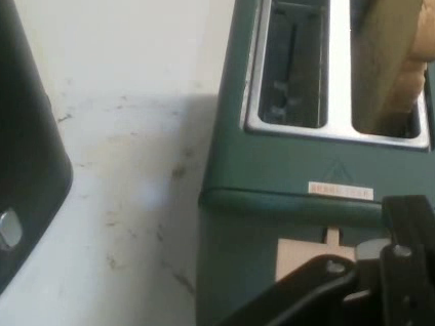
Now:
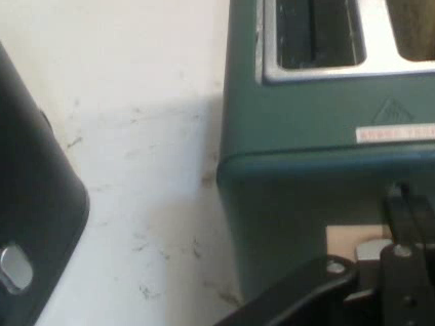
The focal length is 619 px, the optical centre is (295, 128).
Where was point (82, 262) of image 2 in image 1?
[61, 228]
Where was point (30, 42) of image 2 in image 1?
[32, 13]
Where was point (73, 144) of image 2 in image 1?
[63, 119]
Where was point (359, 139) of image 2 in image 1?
[310, 191]
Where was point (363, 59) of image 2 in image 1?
[324, 124]
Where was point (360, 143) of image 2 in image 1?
[310, 193]
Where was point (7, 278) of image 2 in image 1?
[2, 237]
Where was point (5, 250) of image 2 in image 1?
[4, 214]
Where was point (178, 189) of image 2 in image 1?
[151, 176]
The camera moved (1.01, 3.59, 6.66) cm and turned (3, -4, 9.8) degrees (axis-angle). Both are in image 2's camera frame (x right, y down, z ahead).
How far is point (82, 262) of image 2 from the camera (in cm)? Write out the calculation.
Match in image 1: (61, 228)
Lens distortion: small
Corrected for the turn = (61, 228) rotated by (-3, 4, -9.8) degrees = (129, 293)
Shift in x = 129 - 82 = 47 px
Pixels from centre = 129 - 295 = -166 px
Depth = (focal length × move right - pixels from centre × move ahead) / shift = (619 × 1.01 - (-166) × 6.66) / 47 = (625.19 - (-1105.56)) / 47 = 1730.75 / 47 = 36.8 cm
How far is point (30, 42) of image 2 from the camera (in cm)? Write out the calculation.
Match in image 1: (32, 13)
Lens distortion: small
Corrected for the turn = (32, 13) rotated by (-3, 4, -9.8) degrees = (71, 90)
Shift in y = 90 - 42 = 48 px
Pixels from centre = 90 - 128 = -38 px
Depth = (focal length × move down - pixels from centre × move ahead) / shift = (619 × 3.59 - (-38) × 6.66) / 48 = (2222.21 - (-253.08)) / 48 = 2475.29 / 48 = 51.6 cm
